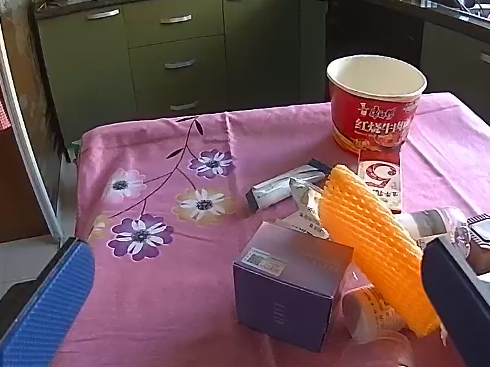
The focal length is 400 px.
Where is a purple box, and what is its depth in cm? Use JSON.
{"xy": [286, 272], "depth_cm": 26.2}
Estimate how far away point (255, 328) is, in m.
0.298
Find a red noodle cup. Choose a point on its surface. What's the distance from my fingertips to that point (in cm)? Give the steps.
Where the fingertips would meet: at (255, 236), depth ≈ 13.1 cm
Red noodle cup: at (372, 98), depth ≈ 46.0 cm
Ahead = object depth - fingertip depth = 46.0 - 13.1 = 32.9 cm
Right of the fingertips ≈ 14.0 cm
Down from the fingertips ≈ -7.6 cm
Distance = √(ahead² + right² + down²) = √(32.9² + 14.0² + (-7.6)²) = 36.6 cm
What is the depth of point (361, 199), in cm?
27.5
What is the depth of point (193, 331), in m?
0.299
